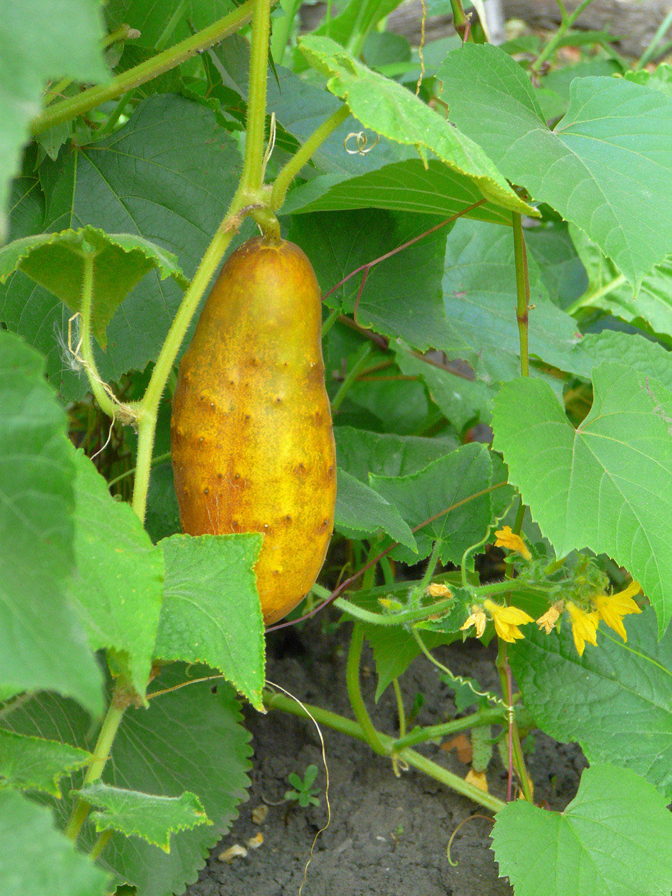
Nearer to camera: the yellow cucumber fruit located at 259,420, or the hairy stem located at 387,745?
That's the yellow cucumber fruit.
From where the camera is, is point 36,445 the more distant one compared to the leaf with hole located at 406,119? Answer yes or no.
no
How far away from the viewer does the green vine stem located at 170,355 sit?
It's about 479 millimeters away.
